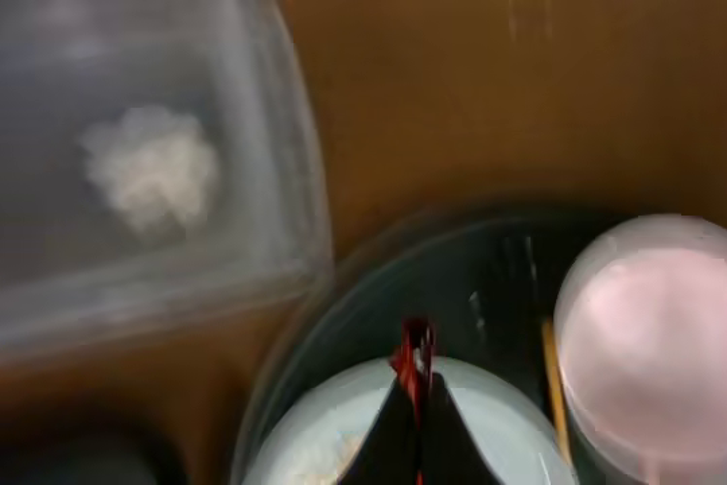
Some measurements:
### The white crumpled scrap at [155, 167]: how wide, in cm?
It measures about 7.2 cm.

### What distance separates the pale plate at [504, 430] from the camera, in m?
Estimated at 0.251 m.

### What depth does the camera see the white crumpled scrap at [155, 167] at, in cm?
26.4 cm from the camera.

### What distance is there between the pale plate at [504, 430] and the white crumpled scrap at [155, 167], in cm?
That's roughly 26.0 cm.

